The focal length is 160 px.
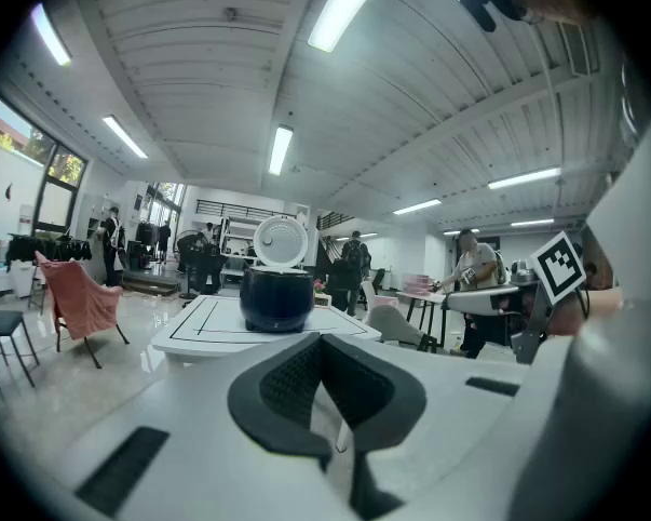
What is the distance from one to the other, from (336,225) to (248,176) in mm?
3763

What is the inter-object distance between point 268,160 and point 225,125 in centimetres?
98.4

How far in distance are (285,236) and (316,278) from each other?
2466 millimetres

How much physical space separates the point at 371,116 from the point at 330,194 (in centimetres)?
257.0

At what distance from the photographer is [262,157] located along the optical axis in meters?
2.476

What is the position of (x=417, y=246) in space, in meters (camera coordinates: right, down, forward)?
(2.942, -0.418, 4.837)

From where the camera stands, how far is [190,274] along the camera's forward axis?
7.806ft

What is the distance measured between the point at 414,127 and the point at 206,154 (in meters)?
3.440

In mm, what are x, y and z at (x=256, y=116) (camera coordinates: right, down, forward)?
(-886, -1875, 1577)

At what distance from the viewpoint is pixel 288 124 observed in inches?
70.90

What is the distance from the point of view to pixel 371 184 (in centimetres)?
331.6

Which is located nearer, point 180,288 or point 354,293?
point 354,293

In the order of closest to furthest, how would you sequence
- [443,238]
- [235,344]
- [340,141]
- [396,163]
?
[235,344]
[340,141]
[396,163]
[443,238]

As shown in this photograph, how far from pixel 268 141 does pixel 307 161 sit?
35.02 inches

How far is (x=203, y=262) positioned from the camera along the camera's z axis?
2.259 metres

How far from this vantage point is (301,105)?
147.2 cm

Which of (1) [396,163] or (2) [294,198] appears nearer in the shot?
(1) [396,163]

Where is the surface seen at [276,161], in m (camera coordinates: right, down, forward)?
(-0.740, -1.520, 2.198)

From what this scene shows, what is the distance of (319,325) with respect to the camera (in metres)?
0.682

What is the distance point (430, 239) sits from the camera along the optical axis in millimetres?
4762

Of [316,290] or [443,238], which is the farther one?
[443,238]

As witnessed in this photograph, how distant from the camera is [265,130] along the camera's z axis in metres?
1.780

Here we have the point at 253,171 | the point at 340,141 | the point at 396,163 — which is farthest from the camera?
the point at 253,171
